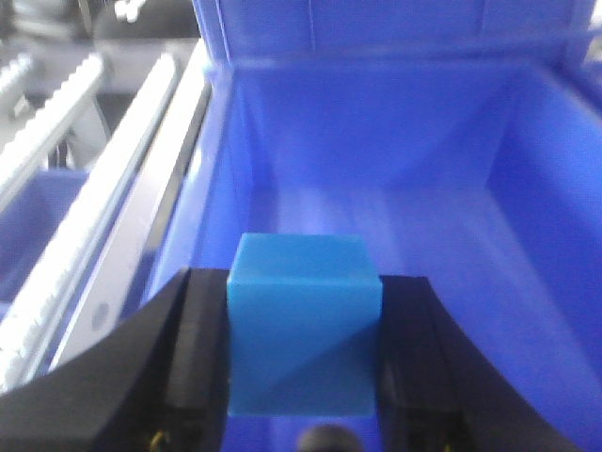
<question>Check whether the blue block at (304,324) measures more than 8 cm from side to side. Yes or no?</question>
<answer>no</answer>
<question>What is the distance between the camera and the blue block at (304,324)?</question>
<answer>Maybe 4.0 in.</answer>
